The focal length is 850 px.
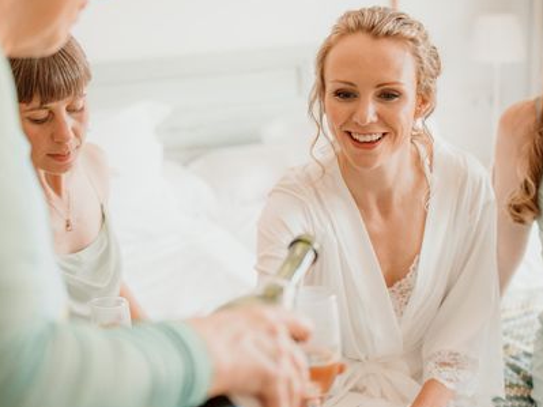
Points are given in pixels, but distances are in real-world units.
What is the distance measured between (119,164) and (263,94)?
104cm

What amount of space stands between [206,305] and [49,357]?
219 cm

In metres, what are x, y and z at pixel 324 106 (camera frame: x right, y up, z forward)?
(0.13, 0.23, 1.99)

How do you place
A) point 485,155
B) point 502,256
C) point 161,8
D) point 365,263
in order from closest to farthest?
point 365,263 → point 502,256 → point 161,8 → point 485,155

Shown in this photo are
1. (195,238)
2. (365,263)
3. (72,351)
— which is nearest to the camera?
(72,351)

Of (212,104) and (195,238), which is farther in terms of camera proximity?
(212,104)

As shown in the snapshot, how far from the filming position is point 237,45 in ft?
13.8

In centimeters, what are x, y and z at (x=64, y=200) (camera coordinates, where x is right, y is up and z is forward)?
(-50, 1, 203)

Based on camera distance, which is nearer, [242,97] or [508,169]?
[508,169]

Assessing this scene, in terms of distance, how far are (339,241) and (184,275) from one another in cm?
118

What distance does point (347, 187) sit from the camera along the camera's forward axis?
1.98 metres

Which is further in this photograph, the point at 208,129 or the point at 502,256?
the point at 208,129

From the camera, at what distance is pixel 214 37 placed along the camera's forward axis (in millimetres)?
4146

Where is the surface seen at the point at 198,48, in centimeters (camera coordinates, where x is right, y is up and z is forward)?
(-36, 76, 413)

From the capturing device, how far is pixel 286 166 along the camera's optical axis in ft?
13.0

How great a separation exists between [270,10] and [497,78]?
138cm

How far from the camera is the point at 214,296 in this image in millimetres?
2858

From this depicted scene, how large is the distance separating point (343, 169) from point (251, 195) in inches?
72.2

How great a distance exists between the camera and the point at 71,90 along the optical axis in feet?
5.94

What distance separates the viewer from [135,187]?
3408 mm

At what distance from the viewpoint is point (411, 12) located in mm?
4641

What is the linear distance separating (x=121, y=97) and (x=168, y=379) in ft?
11.1

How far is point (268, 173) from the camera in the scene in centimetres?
389
